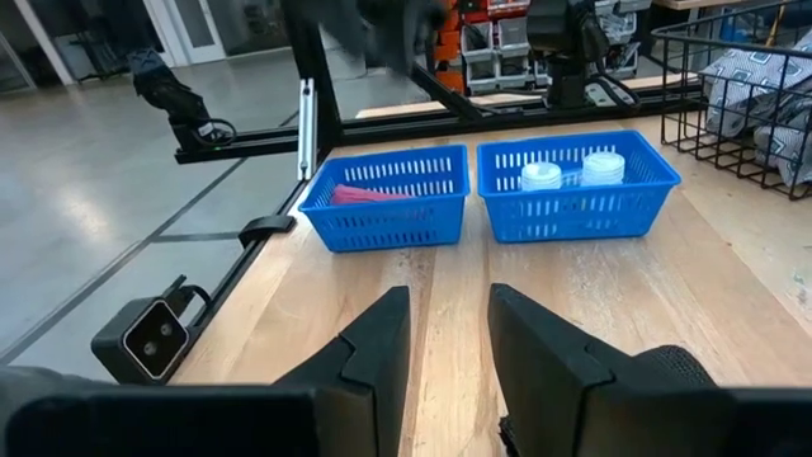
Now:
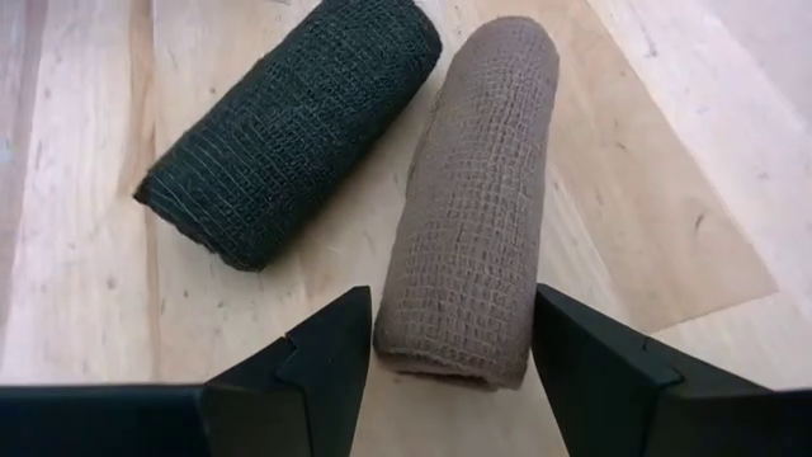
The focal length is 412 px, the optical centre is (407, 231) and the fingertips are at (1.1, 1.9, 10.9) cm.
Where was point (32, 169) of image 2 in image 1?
[422, 399]
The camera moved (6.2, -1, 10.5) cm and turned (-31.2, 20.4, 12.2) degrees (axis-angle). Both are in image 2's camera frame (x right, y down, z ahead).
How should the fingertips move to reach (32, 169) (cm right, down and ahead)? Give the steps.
Same point in image 1: (422, 399)
Lens distortion: small
Without the rotation = (422, 399) rotated by (31.2, -20.4, -12.2) degrees = (283, 176)
Shift in x = 283 - 32 = 251 px
Pixels from centre = 283 - 407 = -124 px
Depth = (focal length × move right - pixels from centre × move ahead) / shift = (412 × 6.2 - (-124) × 10.5) / 251 = (2554.4 - (-1302)) / 251 = 3856.4 / 251 = 15.4 cm
Right of the camera ≈ -14.2 cm
Down from the camera ≈ -2.3 cm
From the fingertips = (right, down, depth) - fingertips = (-14.2, -2.3, 15.4) - (1.1, 1.9, 10.9) = (-15.3, -4.2, 4.5) cm
Between the fingers? no
